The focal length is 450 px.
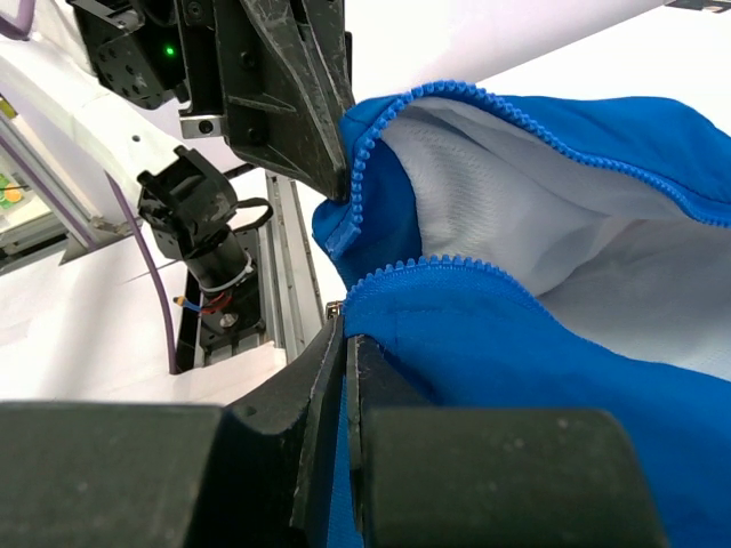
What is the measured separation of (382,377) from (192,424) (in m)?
0.07

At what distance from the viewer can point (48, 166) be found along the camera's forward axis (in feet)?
2.24

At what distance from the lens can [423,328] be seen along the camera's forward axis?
0.418 feet

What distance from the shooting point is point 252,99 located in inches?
7.36

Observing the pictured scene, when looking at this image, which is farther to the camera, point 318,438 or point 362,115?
point 362,115

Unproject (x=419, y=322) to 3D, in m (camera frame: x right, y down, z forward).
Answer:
(0.015, 0.012, 0.128)

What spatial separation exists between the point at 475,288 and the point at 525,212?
0.191 ft

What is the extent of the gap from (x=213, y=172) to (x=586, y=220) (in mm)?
358

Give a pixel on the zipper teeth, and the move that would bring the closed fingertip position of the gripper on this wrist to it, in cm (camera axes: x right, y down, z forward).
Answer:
[358, 185], offset (0.4, -4.7, -0.5)

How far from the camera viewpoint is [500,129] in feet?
0.50

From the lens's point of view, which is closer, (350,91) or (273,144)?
(350,91)

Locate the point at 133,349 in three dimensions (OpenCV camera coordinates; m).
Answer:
(-0.260, 0.077, 0.497)

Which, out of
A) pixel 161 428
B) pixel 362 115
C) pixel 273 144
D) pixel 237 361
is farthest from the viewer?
pixel 237 361

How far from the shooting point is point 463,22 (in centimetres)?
70.4

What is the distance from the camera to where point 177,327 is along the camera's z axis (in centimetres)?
49.5

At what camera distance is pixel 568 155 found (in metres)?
0.15

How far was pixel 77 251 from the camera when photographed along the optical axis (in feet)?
2.46

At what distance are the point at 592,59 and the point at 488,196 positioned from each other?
0.65 m
